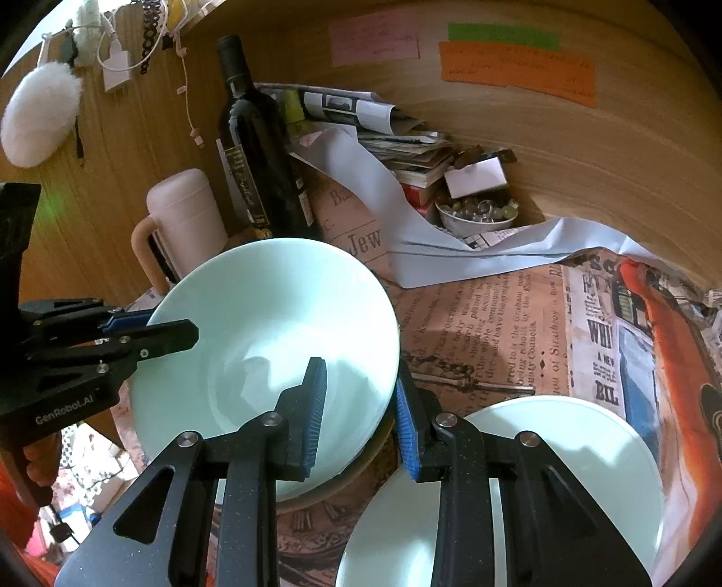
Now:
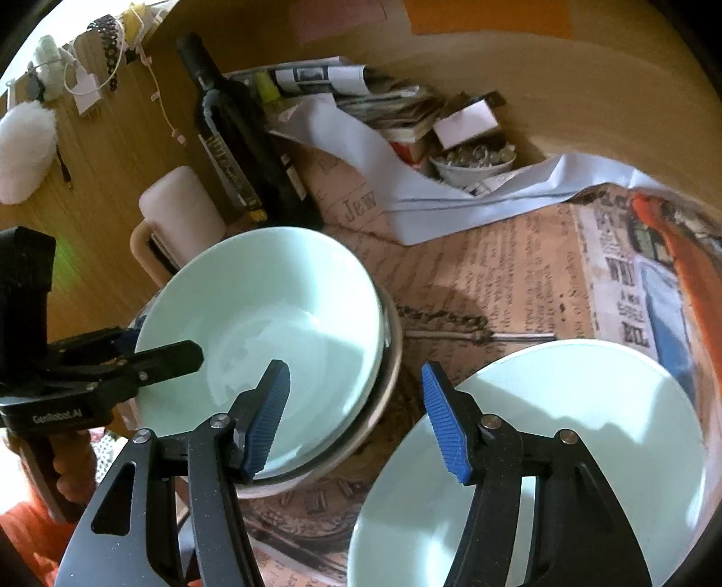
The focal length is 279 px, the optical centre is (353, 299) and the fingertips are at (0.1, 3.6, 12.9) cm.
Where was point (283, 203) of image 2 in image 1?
[291, 226]
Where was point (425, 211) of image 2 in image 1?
[425, 256]
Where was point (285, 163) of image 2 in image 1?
[299, 187]
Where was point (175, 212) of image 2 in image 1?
[181, 214]
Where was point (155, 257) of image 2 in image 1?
[154, 256]
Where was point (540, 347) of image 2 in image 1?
[520, 400]
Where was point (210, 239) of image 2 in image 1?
[211, 247]
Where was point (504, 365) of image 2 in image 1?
[487, 414]
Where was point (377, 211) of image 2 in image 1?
[380, 251]
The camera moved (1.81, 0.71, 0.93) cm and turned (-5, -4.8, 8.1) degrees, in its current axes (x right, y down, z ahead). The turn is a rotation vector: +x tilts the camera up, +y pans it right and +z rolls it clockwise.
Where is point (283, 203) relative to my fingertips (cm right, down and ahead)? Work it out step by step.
Same point in image 1: (291, 226)
Lens distortion: too large to triangulate
Estimated depth ~ 27.2 cm
Right of the camera ~ -7.3 cm
Down from the camera ~ -10.0 cm
From the fingertips = (right, down, depth) - fingertips = (-7.3, -10.0, 27.2) - (0.1, 3.6, 12.9) = (-7.4, -13.6, 14.3) cm
Between the fingers? no
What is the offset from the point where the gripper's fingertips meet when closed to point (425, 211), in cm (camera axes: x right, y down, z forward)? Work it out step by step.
Same point in image 1: (425, 256)
Lens distortion: too large to triangulate
Estimated depth ~ 26.3 cm
Right of the camera ~ 7.1 cm
Down from the camera ~ -8.8 cm
From the fingertips = (right, down, depth) - fingertips = (7.1, -8.8, 26.3) - (0.1, 3.6, 12.9) = (7.0, -12.4, 13.4) cm
Between the fingers? no
